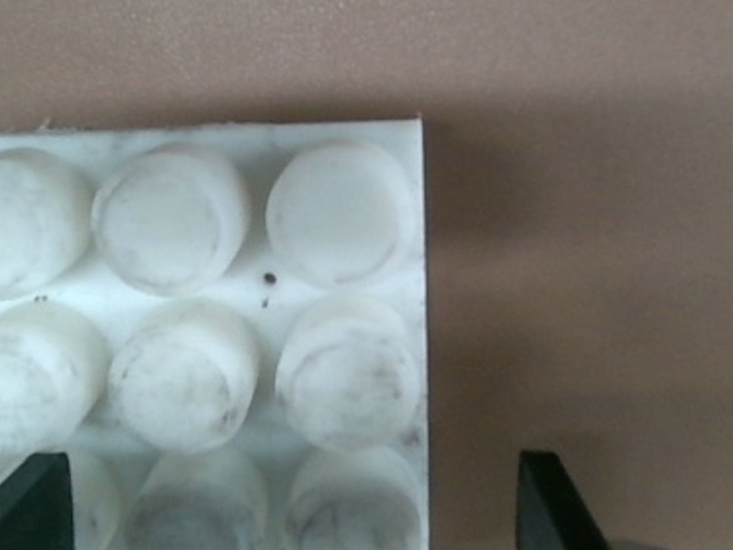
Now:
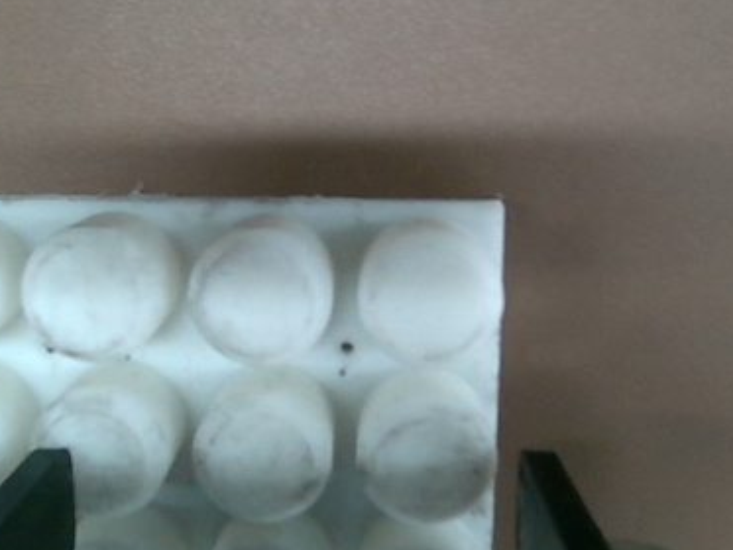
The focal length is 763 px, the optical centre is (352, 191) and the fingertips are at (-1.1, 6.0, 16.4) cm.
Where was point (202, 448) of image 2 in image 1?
[115, 383]
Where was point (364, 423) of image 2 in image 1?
[284, 352]
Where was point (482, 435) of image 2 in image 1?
[402, 358]
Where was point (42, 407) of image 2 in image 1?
out of view
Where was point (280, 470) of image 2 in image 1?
[195, 401]
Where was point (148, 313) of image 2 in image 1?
[51, 246]
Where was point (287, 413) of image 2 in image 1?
[201, 343]
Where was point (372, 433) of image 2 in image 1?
[289, 360]
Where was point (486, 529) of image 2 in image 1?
[421, 458]
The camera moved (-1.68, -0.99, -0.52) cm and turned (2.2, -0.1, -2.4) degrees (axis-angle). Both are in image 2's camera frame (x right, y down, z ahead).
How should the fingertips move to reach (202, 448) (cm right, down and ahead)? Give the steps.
In image 1: (115, 383)
Lens distortion: small
With the camera's turn undone = (115, 383) rotated by (-2.2, 0.1, 2.4) degrees = (106, 404)
Shift in x = 106 - 202 = -96 px
Pixels from centre = 106 - 352 = -246 px
Depth = (focal length × move right - pixels from centre × move ahead) / shift = (763 × (-1.68) - (-246) × (-0.52)) / (-96) = (-1281.84 - 127.92) / (-96) = -1409.76 / (-96) = 14.7 cm
Right of the camera = (x - centre x) × depth / focal length = (202 - 352) × 14.7 / 763 = -2.9 cm
Down from the camera = (y - centre y) × depth / focal length = (448 - 191) × 14.7 / 763 = 5.0 cm
From the fingertips = (right, down, depth) - fingertips = (-2.9, 5.0, 14.7) - (-1.1, 6.0, 16.4) = (-1.8, -1.0, -1.7) cm
Between the fingers? maybe
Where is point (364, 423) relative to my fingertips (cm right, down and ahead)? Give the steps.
In image 1: (284, 352)
Lens distortion: small
With the camera's turn undone = (284, 352) rotated by (-2.2, 0.1, 2.4) degrees = (277, 380)
Shift in x = 277 - 364 = -87 px
Pixels from centre = 277 - 352 = -75 px
Depth = (focal length × move right - pixels from centre × move ahead) / shift = (763 × (-1.68) - (-75) × (-0.52)) / (-87) = (-1281.84 - 39) / (-87) = -1320.84 / (-87) = 15.2 cm
Right of the camera = (x - centre x) × depth / focal length = (364 - 352) × 15.2 / 763 = 0.2 cm
Down from the camera = (y - centre y) × depth / focal length = (423 - 191) × 15.2 / 763 = 4.6 cm
From the fingertips = (right, down, depth) - fingertips = (0.2, 4.6, 15.2) - (-1.1, 6.0, 16.4) = (1.3, -1.4, -1.2) cm
Between the fingers? maybe
